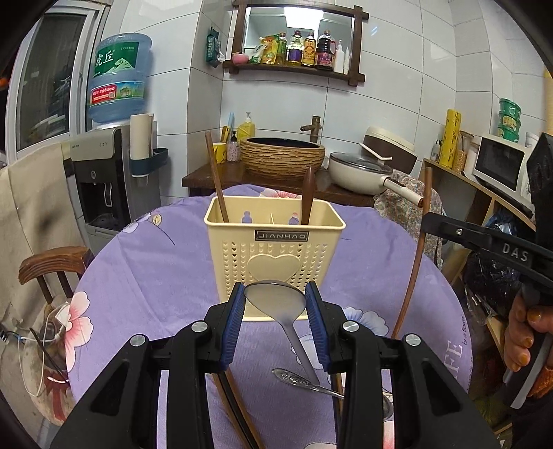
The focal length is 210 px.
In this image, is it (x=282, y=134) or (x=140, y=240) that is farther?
(x=282, y=134)

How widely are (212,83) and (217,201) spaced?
0.980 metres

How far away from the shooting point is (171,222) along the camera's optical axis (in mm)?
464

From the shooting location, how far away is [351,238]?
485mm

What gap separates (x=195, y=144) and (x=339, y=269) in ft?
2.728

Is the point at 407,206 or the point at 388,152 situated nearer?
the point at 407,206

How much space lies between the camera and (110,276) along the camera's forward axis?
294mm

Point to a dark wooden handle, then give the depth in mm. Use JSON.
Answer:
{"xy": [307, 193], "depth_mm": 249}

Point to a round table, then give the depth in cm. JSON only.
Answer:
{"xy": [138, 273], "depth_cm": 31.7}

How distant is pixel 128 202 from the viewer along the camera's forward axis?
68.5cm

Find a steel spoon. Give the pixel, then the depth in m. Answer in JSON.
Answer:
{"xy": [277, 301], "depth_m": 0.120}

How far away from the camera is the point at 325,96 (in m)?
0.979

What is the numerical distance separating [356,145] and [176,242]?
1.096 metres

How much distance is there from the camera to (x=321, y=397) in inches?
7.20

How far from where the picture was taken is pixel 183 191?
0.905 m

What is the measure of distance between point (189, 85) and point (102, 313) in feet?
2.818

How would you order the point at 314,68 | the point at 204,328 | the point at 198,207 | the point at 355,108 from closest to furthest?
the point at 204,328
the point at 198,207
the point at 314,68
the point at 355,108

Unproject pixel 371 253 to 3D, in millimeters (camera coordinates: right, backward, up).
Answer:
(209, -434, -47)

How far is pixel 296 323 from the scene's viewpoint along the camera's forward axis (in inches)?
11.01

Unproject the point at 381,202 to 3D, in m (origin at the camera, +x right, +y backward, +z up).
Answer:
(0.431, -0.793, 0.121)

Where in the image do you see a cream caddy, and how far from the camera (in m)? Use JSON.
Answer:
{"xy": [275, 256], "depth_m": 0.219}
